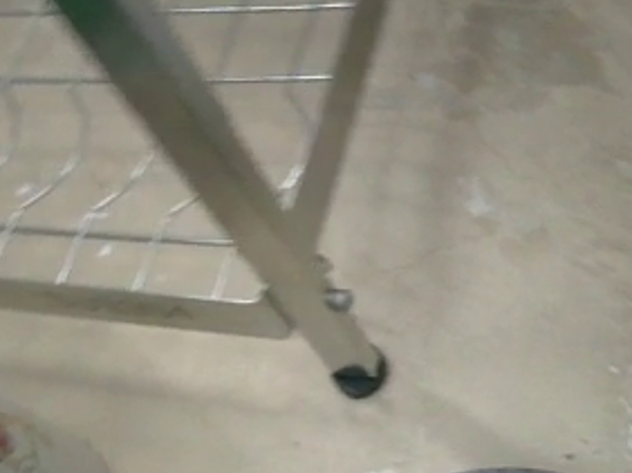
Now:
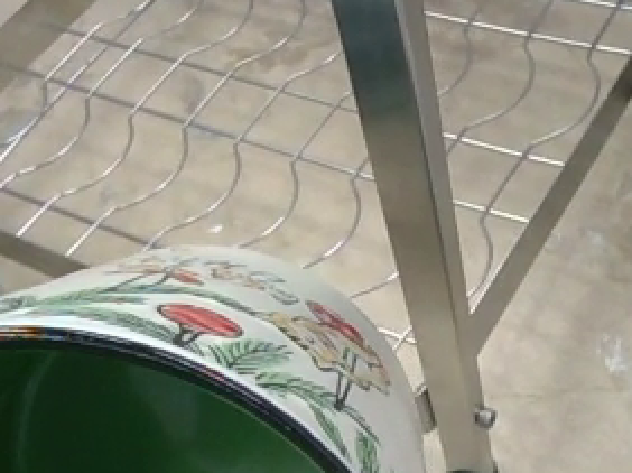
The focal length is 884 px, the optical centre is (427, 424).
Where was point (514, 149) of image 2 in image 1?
[305, 3]
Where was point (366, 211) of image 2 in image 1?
hidden
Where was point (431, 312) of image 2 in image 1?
[225, 196]
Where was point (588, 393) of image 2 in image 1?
[458, 246]
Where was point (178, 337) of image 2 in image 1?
moved
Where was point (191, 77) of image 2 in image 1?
out of view
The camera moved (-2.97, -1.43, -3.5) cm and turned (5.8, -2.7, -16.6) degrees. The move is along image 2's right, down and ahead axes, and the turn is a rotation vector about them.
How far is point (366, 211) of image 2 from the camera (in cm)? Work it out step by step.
Same point in image 1: hidden, so can't triangulate
Depth ~ 50.2 cm
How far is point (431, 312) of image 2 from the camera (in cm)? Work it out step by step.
Same point in image 1: (225, 196)
Lens distortion: small
Corrected for the turn = (225, 196) rotated by (-5.8, 2.7, 16.6) degrees = (330, 249)
Parallax in x = 330 - 431 = -101 px
Pixels from centre = 330 - 427 = -97 px
Depth = (focal length * move right - pixels from centre * move ahead) / parallax = (884 * (-2.97) - (-97) * (-3.5)) / (-101) = (-2625.48 - 339.5) / (-101) = -2964.98 / (-101) = 29.4 cm
